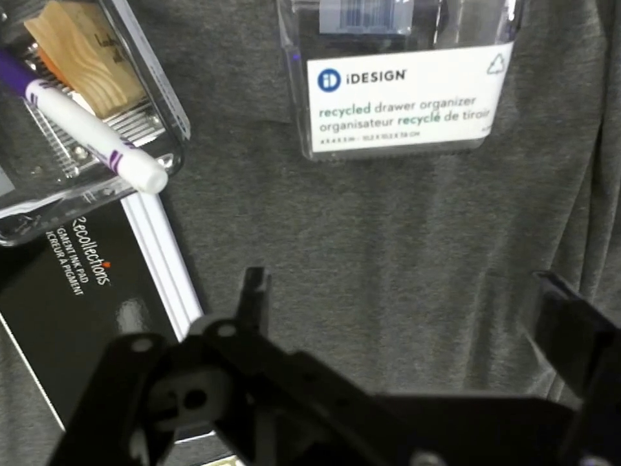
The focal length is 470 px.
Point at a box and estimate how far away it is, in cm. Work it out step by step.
Position in the image: (403, 103)
Opposite edges: (289, 80), (504, 80)
Apparent size = 504 − 289 = 215 px
Physical size ≈ 9.0 cm
Distance from the camera = focal length × physical size / apparent size = 470 × 9.0 / 215 = 19.7 cm
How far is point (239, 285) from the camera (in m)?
0.325
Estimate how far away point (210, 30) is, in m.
0.276
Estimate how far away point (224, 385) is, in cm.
11.3
